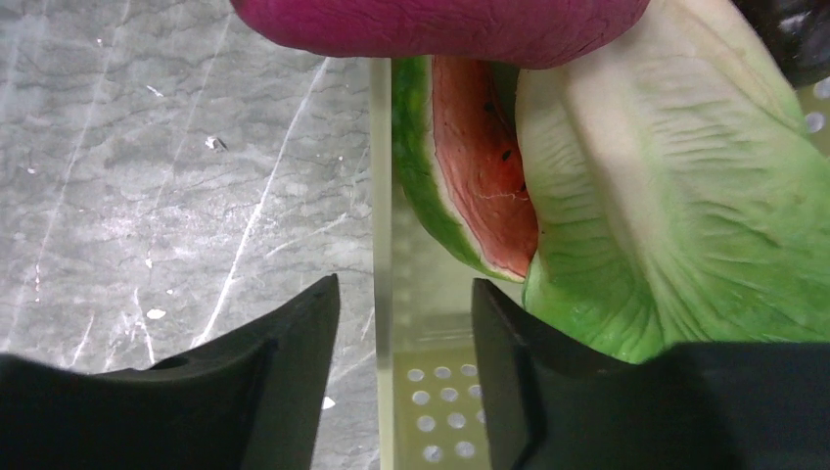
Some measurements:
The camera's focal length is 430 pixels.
Q1. does the tool need to go right to center on the perforated tray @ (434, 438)
Write 1 for yes and 0 for no.
A1. 1

